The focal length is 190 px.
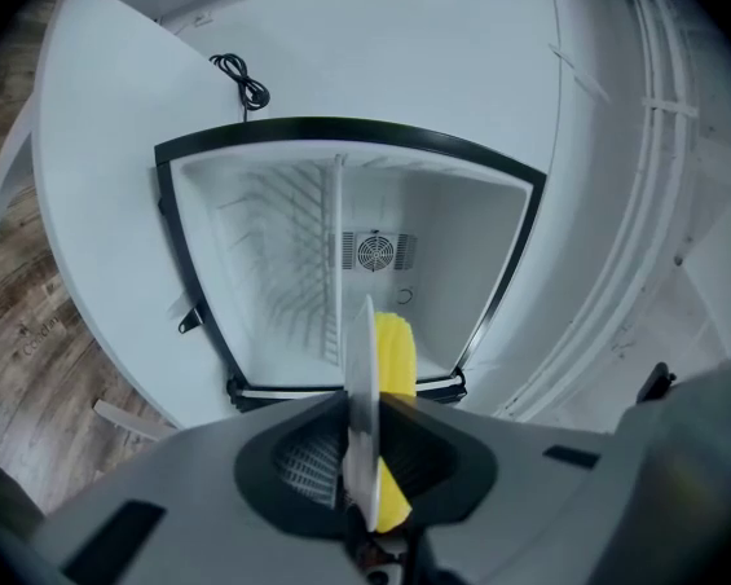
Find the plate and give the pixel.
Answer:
(360, 382)

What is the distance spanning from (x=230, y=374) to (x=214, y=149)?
36.9 centimetres

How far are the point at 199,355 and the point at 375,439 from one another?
0.303 meters

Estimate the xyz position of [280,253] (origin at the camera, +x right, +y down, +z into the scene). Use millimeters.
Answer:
(-188, -88, 406)

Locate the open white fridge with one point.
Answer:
[342, 253]

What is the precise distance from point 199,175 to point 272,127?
10.4cm

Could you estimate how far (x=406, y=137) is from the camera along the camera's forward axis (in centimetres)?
15.5

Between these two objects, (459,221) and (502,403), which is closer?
(459,221)

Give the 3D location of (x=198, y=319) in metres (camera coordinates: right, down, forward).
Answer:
(-0.236, 0.036, 0.224)

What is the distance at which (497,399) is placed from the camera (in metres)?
2.372

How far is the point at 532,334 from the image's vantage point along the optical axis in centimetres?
158.0

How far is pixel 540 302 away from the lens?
1.336 metres

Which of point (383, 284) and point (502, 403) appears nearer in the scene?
point (383, 284)

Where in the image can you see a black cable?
(240, 82)

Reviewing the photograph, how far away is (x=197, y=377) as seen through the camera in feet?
0.742

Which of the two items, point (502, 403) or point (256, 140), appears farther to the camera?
point (502, 403)

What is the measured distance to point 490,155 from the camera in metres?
0.167

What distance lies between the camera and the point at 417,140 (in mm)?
157

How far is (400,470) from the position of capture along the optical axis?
79 mm

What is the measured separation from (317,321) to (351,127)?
1.358ft

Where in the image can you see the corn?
[399,356]
